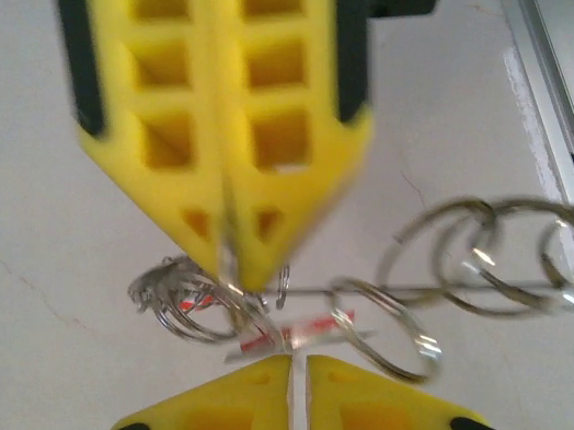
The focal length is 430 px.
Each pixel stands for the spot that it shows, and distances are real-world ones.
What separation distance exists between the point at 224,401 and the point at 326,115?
5.0 centimetres

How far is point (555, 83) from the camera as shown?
0.850 ft

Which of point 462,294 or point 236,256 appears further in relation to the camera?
point 462,294

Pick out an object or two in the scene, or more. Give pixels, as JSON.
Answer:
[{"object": "keyring", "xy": [490, 262]}]

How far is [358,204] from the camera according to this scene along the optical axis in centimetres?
28.2

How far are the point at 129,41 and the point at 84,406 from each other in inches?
12.79

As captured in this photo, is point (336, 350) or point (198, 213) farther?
point (336, 350)

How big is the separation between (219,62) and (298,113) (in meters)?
0.015

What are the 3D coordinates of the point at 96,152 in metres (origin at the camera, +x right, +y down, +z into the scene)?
(-0.033, -0.011, 0.075)

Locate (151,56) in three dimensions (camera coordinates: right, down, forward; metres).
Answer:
(-0.023, -0.027, 0.074)

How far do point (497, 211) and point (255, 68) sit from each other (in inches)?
8.87

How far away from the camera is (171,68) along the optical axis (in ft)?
0.249

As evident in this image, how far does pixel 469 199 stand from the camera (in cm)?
25.8

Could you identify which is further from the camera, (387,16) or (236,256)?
(387,16)

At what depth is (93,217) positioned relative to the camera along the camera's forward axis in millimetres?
340

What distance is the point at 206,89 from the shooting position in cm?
7.2

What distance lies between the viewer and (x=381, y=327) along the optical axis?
265mm

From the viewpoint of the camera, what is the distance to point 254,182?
7.4 cm
